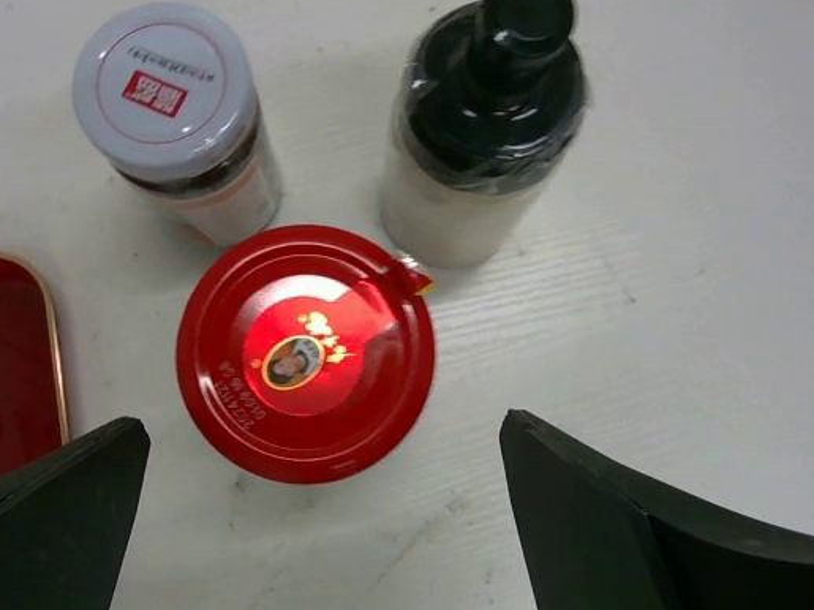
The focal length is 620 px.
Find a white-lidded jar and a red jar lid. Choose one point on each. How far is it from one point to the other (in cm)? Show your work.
White-lidded jar: pixel (166, 98), depth ≈ 20.8 cm
Red jar lid: pixel (305, 338), depth ≈ 15.5 cm
Difference across the image ≈ 9.6 cm
Depth difference = 20.8 - 15.5 = 5.3 cm
Total distance = sqrt(difference across the image^2 + depth difference^2) = sqrt(9.6^2 + 5.3^2) = 11.0 cm
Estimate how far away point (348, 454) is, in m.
0.153
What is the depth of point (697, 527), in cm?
7.8
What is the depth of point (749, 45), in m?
0.310
